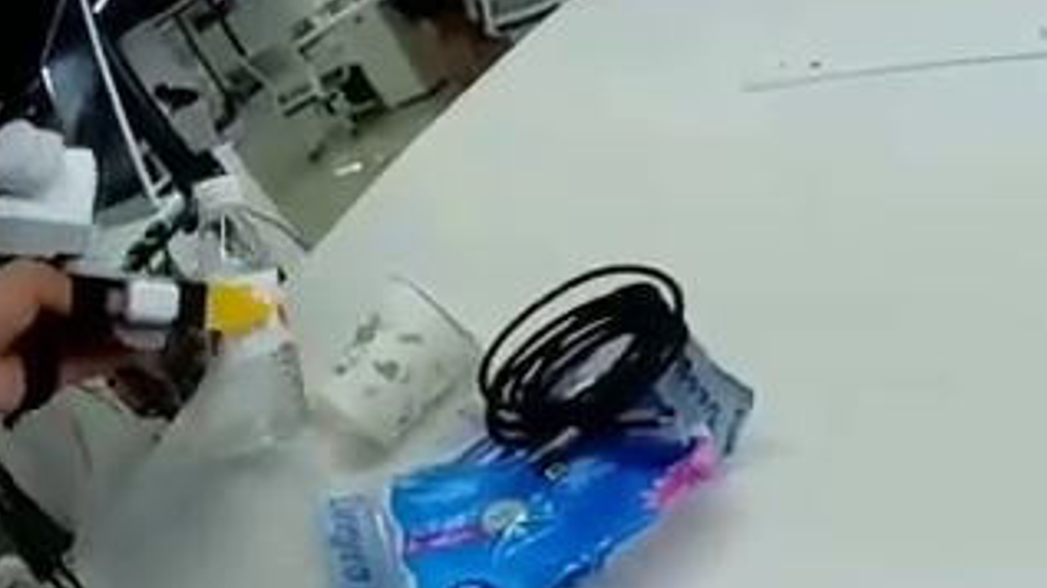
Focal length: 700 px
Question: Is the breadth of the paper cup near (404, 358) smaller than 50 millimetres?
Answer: no

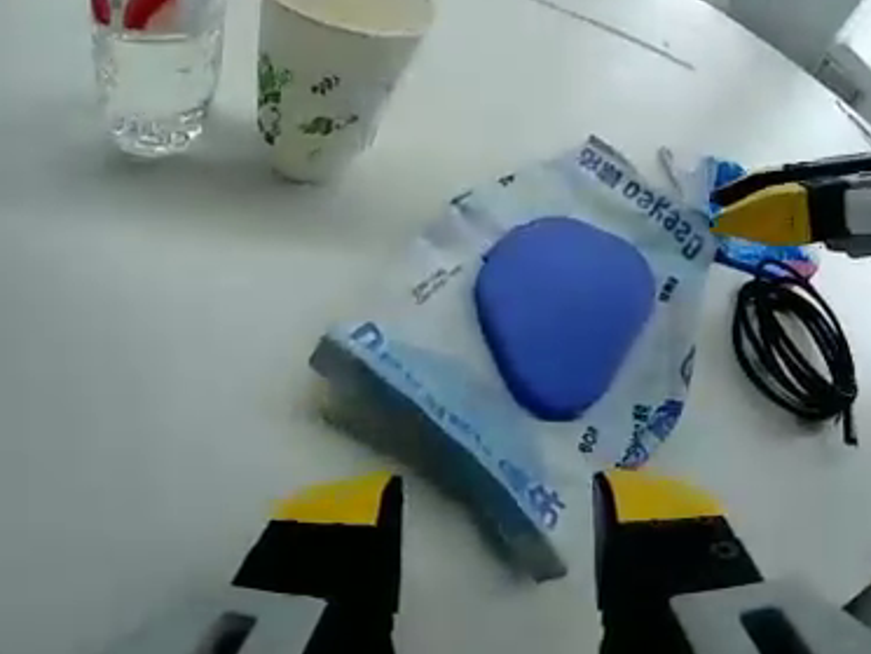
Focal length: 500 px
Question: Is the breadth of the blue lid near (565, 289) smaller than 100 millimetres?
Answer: yes

